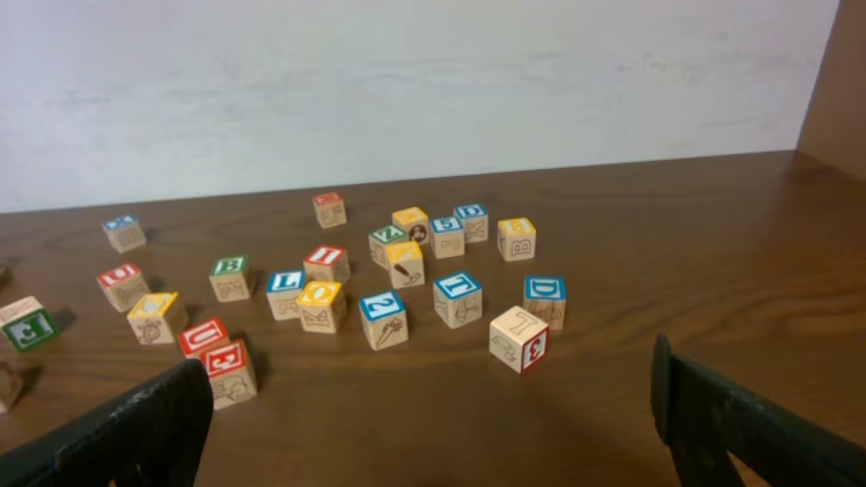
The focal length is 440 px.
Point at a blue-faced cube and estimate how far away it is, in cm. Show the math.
Position in the image: (455, 288)
Edge pixels: (450, 276), (466, 323)
Apparent size = sqrt((466 - 450)^2 + (323 - 276)^2) = 50 px
Physical size: about 4.0 cm
Depth = focal length * physical size / apparent size = 440 * 4.0 / 50 = 35.2 cm
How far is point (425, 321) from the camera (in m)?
0.364
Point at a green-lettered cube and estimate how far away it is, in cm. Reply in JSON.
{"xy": [29, 325], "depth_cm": 36.0}
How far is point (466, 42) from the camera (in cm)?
53.7
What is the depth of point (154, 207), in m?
0.595
